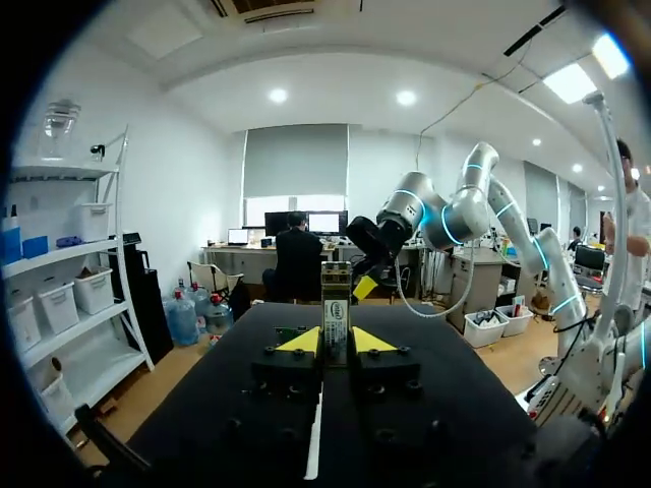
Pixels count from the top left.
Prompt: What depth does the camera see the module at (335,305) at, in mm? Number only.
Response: 109

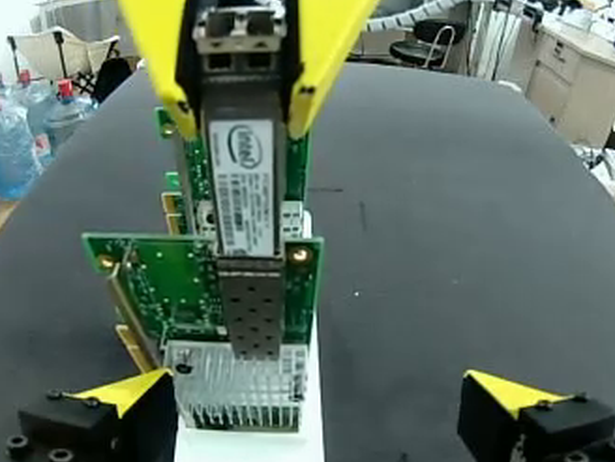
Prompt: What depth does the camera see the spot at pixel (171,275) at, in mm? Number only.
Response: 107

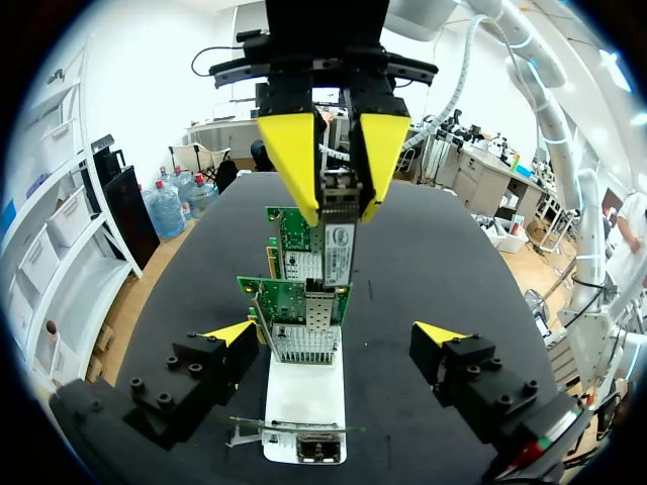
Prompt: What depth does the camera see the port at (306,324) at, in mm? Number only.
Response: 139

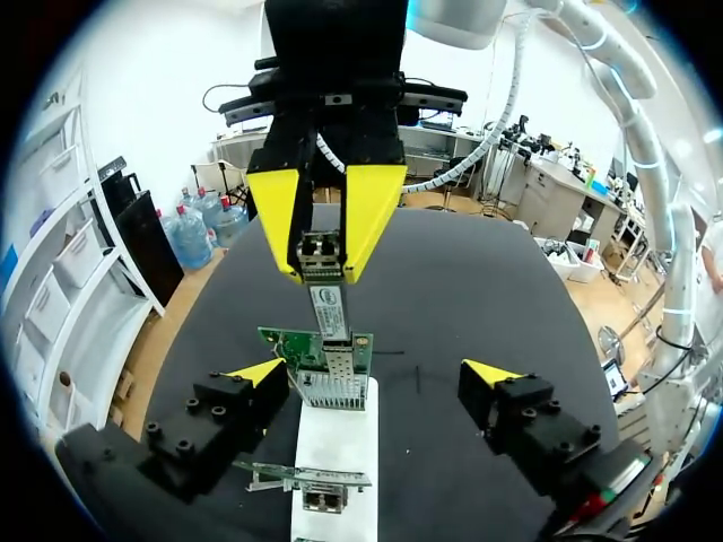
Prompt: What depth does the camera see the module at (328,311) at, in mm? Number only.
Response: 95

